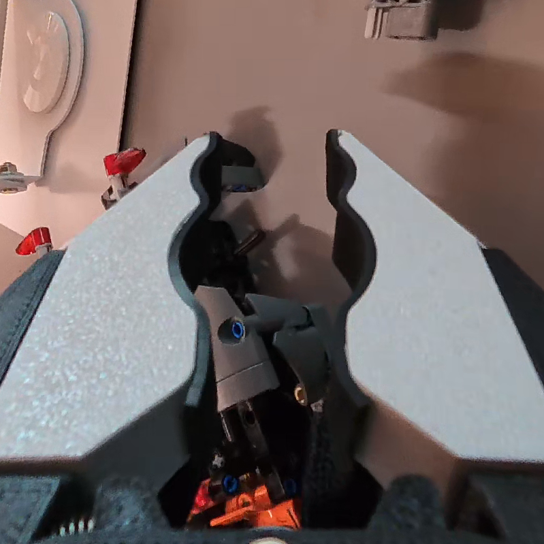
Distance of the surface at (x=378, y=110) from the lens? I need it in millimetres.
180
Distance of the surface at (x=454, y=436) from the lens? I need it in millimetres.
68
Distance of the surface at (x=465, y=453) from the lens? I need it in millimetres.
66
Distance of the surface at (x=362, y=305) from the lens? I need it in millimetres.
84
